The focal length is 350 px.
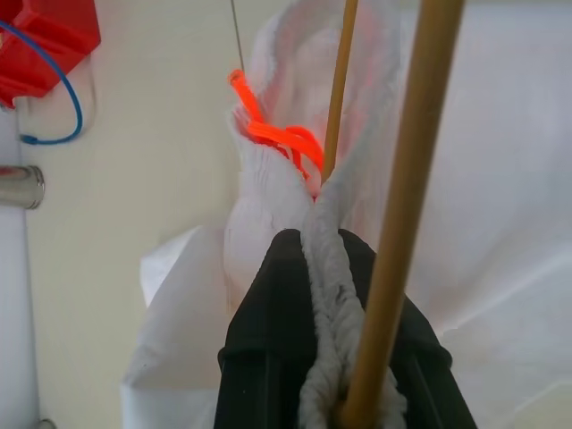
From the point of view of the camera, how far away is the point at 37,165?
1.582 feet

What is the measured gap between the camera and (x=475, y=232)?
0.634 ft

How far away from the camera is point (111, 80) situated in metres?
0.391

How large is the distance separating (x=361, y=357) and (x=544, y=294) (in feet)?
0.545

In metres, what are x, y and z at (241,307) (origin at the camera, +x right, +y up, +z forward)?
(-0.008, -0.016, 0.064)

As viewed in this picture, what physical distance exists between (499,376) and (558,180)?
109mm

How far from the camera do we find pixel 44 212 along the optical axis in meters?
0.469

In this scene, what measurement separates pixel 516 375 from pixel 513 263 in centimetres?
6.1

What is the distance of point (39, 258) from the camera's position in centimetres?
47.6

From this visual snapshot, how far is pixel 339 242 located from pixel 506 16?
0.619ft

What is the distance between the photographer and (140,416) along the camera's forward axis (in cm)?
15.4

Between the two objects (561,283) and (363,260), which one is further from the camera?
(561,283)

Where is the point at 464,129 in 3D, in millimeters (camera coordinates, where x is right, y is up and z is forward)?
(101, 49, 194)

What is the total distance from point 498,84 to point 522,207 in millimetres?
67

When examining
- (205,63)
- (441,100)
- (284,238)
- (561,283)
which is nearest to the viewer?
(441,100)

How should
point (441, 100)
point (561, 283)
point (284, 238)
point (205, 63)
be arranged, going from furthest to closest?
point (205, 63)
point (561, 283)
point (284, 238)
point (441, 100)

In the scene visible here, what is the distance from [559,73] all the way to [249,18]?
0.718 ft

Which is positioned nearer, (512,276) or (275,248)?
(275,248)

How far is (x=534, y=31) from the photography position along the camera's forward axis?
0.574ft

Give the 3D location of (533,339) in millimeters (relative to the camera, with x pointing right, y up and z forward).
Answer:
(131, -64, 182)

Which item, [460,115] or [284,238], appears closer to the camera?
[284,238]

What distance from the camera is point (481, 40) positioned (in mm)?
187

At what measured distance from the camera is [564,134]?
6.72 inches
